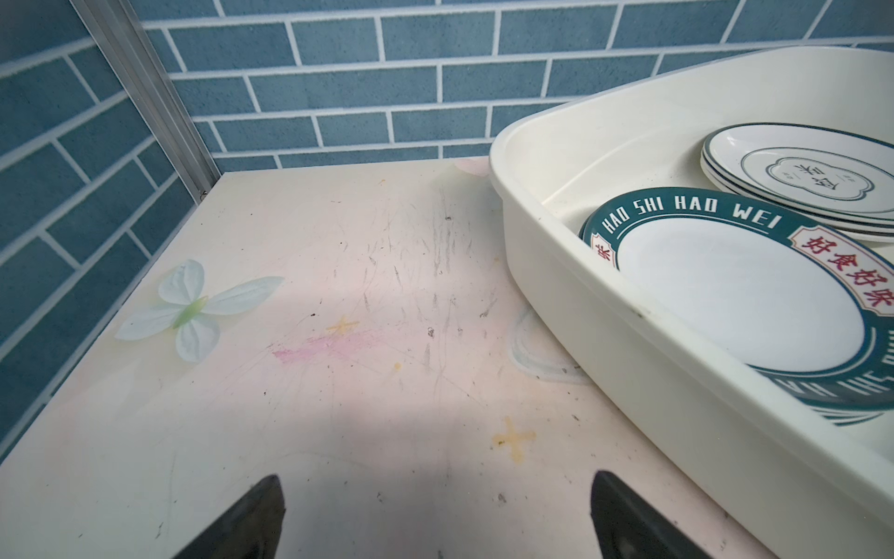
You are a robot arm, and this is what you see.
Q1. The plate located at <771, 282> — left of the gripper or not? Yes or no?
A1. No

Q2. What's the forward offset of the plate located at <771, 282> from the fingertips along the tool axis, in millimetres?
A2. 126 millimetres or so.

